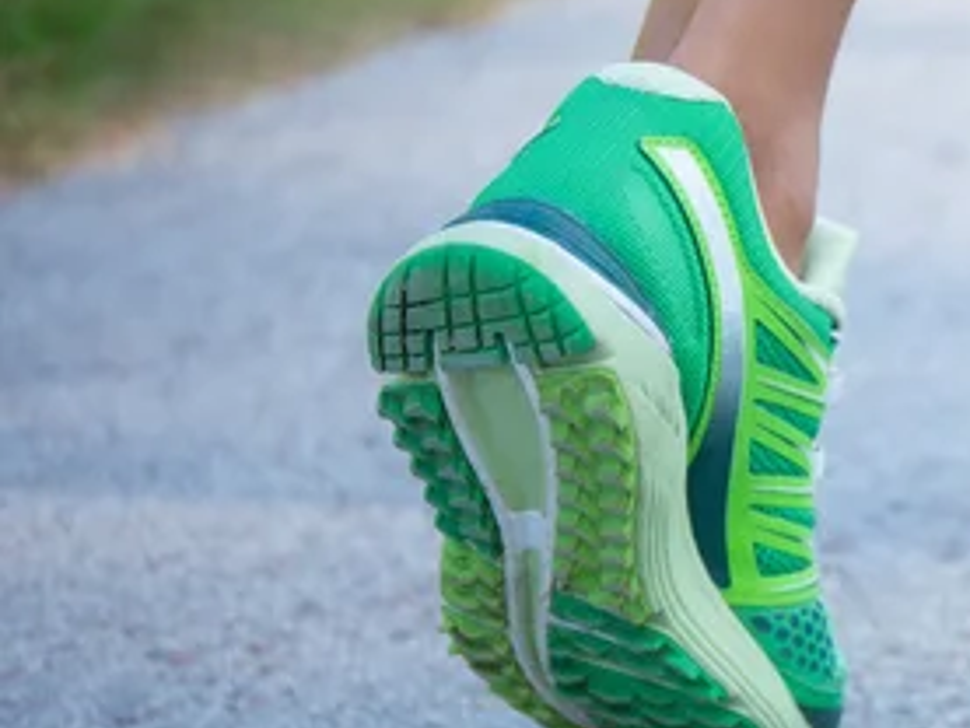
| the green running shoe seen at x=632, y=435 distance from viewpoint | 4.2 feet |
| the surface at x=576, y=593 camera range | 4.2 feet |
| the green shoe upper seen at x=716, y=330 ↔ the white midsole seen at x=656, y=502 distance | 0.2 feet |
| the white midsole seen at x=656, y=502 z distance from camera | 4.2 feet |
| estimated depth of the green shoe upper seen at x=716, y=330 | 4.3 feet |
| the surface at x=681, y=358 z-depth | 4.3 feet |
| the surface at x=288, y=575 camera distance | 5.4 feet |
